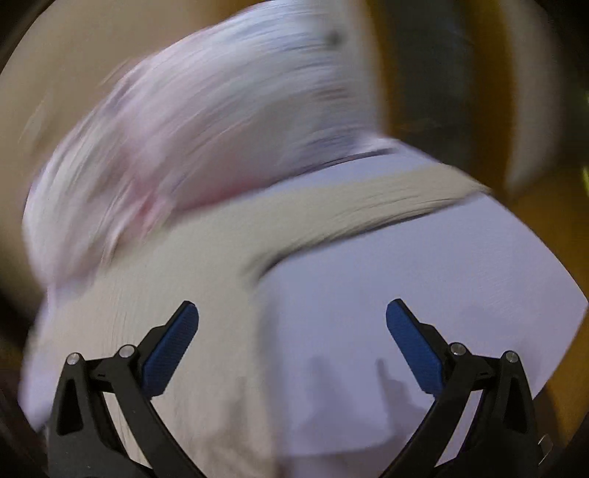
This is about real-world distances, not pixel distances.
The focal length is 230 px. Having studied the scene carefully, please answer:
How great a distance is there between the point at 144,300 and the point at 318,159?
389mm

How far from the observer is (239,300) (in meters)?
0.235

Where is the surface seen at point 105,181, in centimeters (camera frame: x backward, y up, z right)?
(-34.6, 13.0, -40.2)

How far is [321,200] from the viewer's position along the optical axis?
0.325m

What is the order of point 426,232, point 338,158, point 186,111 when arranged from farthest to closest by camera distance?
point 338,158 → point 186,111 → point 426,232

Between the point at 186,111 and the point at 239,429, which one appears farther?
the point at 186,111

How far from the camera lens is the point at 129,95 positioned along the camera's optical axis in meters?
0.325

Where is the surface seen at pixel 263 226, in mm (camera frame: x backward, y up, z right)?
(-322, 23, -42)

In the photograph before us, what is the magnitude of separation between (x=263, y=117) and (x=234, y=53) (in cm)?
13.8

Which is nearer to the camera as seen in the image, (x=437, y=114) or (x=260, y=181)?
(x=260, y=181)

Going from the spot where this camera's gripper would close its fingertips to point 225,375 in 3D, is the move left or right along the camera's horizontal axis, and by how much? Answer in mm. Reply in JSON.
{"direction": "left", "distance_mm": 63}

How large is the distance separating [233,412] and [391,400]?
0.419ft

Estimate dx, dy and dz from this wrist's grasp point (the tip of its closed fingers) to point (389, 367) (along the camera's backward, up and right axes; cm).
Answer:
(-1.7, -6.1, 7.4)

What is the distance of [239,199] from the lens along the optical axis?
16.42 inches

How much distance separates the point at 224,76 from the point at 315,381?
429 millimetres

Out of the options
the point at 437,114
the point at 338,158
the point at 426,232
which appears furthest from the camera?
the point at 437,114

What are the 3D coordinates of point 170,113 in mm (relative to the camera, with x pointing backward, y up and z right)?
(-312, 231, -220)

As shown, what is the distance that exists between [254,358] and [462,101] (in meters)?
1.521

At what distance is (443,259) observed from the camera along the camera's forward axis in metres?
0.198

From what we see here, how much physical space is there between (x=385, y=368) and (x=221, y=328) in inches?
6.40

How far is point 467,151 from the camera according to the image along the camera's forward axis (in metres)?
1.043

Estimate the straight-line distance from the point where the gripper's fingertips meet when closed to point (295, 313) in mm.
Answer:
84

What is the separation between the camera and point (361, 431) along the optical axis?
115 mm

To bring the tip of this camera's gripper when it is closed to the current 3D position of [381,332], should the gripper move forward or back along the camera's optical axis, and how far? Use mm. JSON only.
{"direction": "forward", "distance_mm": 41}

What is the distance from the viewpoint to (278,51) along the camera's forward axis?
11.01 inches

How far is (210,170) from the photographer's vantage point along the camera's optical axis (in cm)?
37.3
